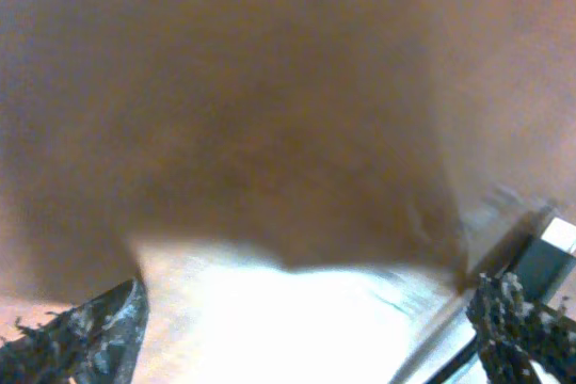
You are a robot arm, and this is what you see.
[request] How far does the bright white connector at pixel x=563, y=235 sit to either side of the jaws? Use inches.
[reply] right by 3.0
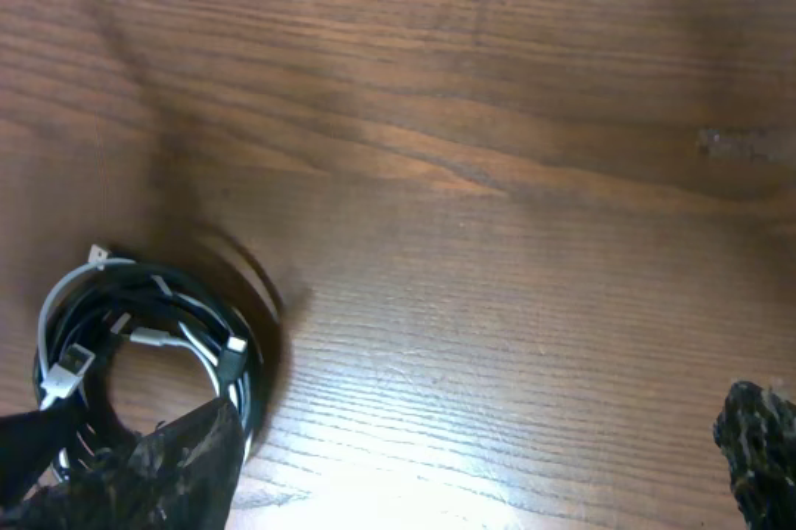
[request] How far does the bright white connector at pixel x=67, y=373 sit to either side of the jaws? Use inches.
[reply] left by 8.3
